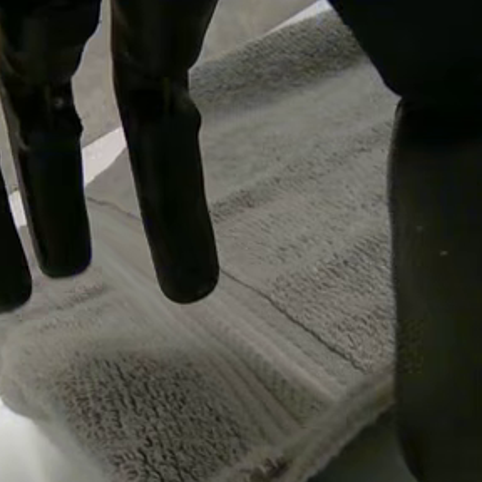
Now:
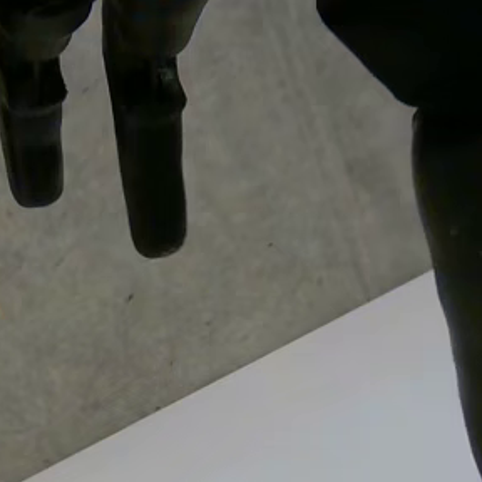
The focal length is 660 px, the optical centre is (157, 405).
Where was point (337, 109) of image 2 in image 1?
out of view
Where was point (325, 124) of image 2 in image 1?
out of view
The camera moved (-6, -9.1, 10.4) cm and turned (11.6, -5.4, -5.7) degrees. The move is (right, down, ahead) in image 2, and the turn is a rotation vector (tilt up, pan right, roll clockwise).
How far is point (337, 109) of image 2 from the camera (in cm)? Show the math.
Match in image 1: out of view, so can't triangulate
Estimated depth: about 55.5 cm
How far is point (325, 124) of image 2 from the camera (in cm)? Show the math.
Match in image 1: out of view, so can't triangulate
Estimated depth: about 55.6 cm
